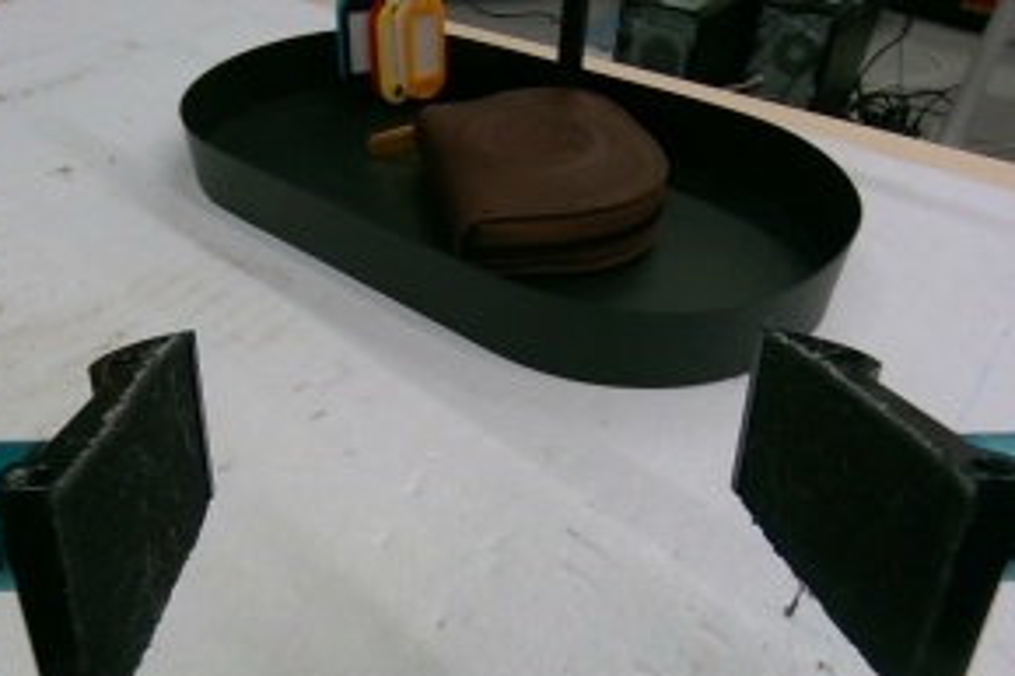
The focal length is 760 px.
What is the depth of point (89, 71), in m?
0.459
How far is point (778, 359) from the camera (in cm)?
10.6
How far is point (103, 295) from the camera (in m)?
0.285
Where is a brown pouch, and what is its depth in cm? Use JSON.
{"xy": [544, 166], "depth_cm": 28.1}
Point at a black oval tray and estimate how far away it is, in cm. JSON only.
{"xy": [652, 323], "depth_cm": 21.9}
